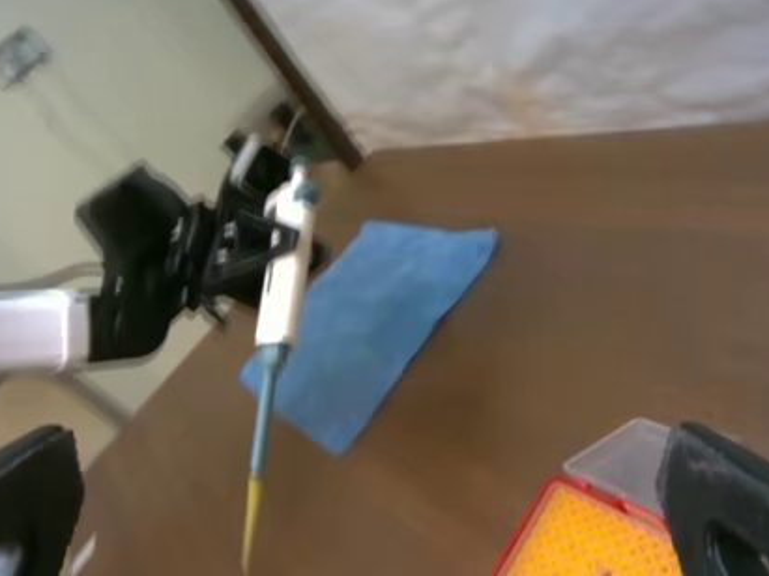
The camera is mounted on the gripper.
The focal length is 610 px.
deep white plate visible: NO
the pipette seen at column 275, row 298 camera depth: 41.6 centimeters
